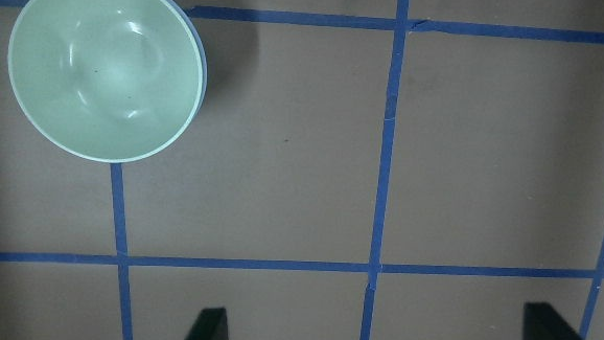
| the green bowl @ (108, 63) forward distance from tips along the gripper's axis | 25.6 cm. |
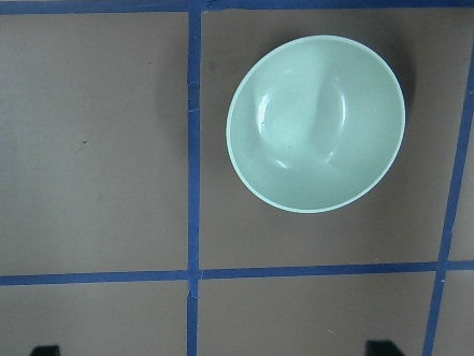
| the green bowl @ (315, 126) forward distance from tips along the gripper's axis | 27.6 cm. |
